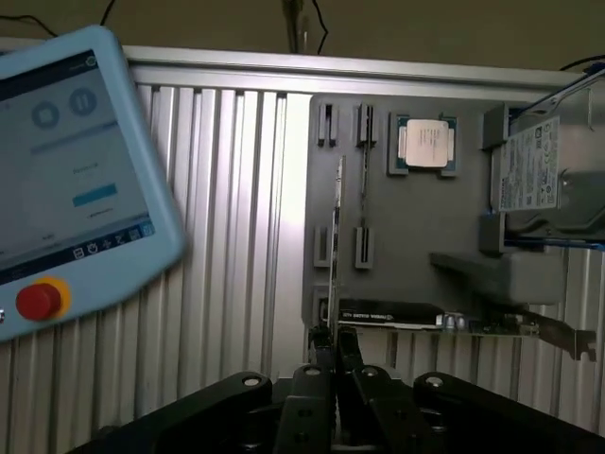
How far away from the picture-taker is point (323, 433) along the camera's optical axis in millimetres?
77

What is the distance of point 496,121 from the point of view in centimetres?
31.7

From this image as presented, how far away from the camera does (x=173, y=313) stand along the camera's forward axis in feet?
1.155

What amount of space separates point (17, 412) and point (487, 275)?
0.428 meters

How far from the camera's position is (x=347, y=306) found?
0.285 metres

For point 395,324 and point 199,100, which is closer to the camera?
point 395,324

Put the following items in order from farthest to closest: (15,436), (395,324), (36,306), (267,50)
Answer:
1. (267,50)
2. (15,436)
3. (36,306)
4. (395,324)

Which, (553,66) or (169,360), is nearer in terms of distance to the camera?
(169,360)

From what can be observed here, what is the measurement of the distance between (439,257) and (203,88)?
266 mm

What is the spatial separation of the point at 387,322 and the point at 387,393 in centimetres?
18.1

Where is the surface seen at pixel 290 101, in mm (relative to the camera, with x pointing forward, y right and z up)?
(348, -10, 121)

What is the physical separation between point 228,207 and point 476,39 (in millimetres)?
1215

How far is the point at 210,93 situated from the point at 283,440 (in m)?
0.334

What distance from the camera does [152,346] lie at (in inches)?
13.83

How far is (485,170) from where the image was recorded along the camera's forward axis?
34.2cm

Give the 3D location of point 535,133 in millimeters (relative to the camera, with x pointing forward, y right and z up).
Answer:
(271, 172, 72)

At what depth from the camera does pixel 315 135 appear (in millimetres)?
343

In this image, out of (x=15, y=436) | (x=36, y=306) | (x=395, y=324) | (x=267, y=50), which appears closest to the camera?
(x=395, y=324)

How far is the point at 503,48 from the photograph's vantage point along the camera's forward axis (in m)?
1.195

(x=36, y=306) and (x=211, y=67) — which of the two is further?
(x=211, y=67)

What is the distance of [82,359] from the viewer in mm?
350

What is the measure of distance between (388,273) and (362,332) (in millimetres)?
62

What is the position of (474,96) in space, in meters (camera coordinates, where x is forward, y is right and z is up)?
(0.351, 0.164, 0.128)
